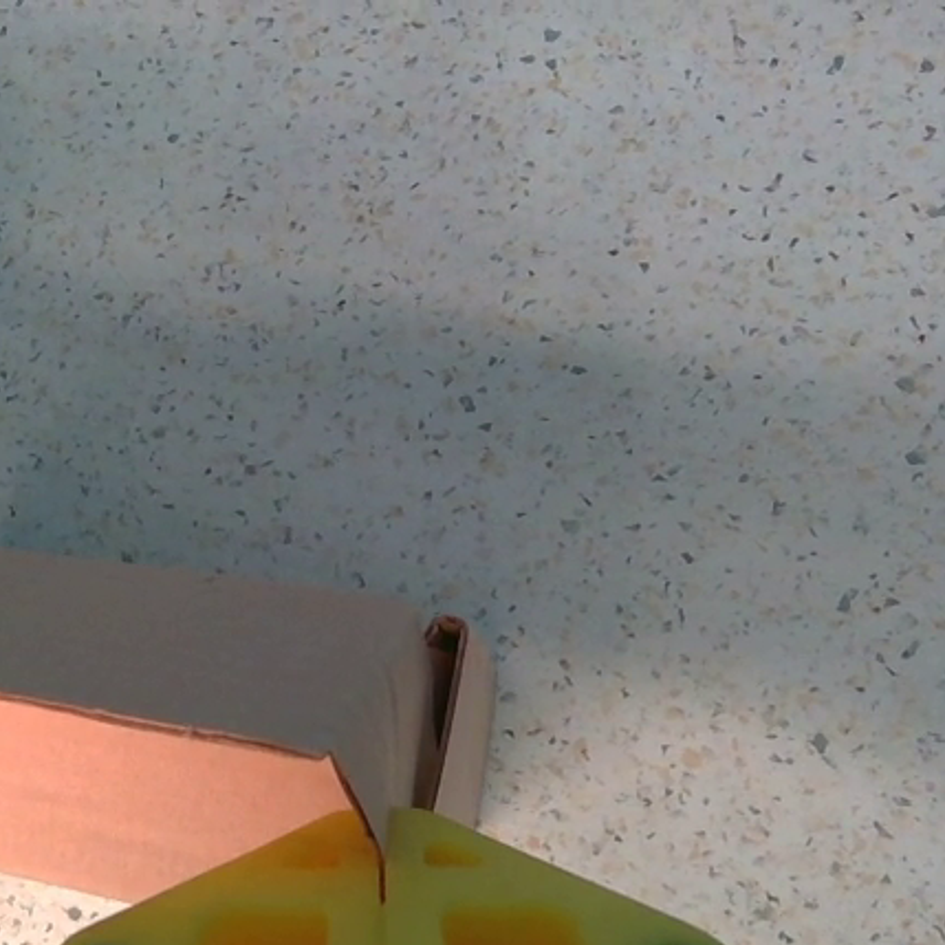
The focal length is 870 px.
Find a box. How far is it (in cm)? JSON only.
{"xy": [106, 728], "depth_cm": 9.7}
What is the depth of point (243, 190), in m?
0.24
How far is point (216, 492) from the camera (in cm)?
22.8
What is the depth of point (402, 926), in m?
0.07
